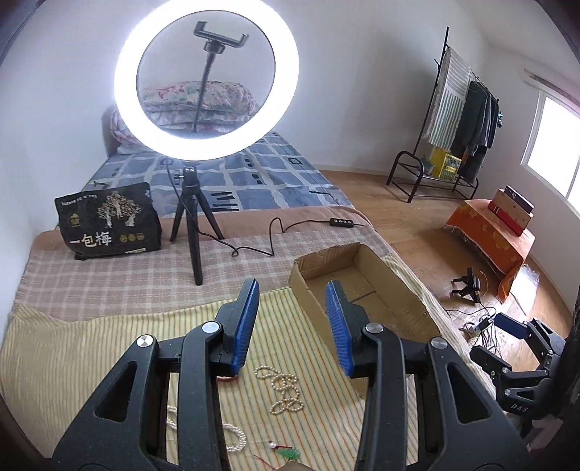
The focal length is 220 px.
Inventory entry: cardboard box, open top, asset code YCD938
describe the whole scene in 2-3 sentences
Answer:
A robot gripper with dark blue fingers points at a cloth-covered surface holding an open cardboard box, a black patterned pouch, a ring light on a tripod and some beaded strands. Behind it is a bed with blue patterned bedding. On the right, clothes hang on a black rack on a wood-look floor, near a low table with an orange cloth and a bright window.
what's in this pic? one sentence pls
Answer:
A bedroom seen past dark blue gripper fingers, with a lit ring light on a tripod, an open cardboard box and a few small items on a cloth-covered surface, and a bed behind.
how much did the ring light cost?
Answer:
Can't tell the ring light's price from a photo.
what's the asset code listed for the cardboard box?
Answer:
The asset code is YCD938.
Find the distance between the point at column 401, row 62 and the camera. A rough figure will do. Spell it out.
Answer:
four feet
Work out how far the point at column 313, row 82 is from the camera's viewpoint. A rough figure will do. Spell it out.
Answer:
four feet
